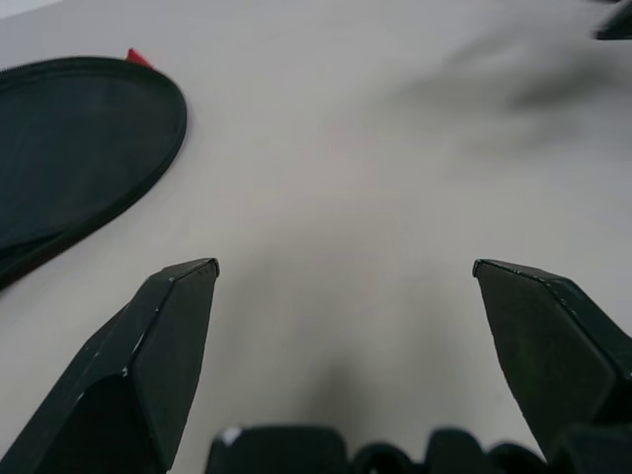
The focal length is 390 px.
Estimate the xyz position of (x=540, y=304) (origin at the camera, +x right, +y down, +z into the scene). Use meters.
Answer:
(0.043, 0.013, 0.074)

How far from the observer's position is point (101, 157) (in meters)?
0.241

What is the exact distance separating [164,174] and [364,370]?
16.9 cm

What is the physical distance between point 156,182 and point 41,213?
0.062 meters

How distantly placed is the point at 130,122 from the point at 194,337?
231mm

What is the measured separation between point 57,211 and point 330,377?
0.575ft

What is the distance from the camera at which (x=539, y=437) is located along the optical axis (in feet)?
0.238

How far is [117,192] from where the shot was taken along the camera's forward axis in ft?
0.718

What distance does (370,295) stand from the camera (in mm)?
159

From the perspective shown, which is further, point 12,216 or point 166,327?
point 12,216

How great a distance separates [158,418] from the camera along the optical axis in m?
0.064

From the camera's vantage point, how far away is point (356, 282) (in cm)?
16.5

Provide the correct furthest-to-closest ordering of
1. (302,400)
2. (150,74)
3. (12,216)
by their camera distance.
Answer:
(150,74)
(12,216)
(302,400)

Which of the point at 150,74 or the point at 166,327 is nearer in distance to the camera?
the point at 166,327

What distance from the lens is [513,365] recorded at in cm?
8.3

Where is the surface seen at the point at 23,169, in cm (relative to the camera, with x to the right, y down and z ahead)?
(-18.0, -4.3, 23.6)

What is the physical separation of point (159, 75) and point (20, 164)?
114 mm

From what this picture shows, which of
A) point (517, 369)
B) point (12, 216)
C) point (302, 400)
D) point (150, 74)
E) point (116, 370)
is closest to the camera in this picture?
point (116, 370)

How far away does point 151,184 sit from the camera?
228 mm

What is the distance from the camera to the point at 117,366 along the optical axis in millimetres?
58

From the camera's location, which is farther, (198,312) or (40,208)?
(40,208)

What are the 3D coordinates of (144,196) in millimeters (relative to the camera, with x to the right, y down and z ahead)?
(-99, -24, 223)
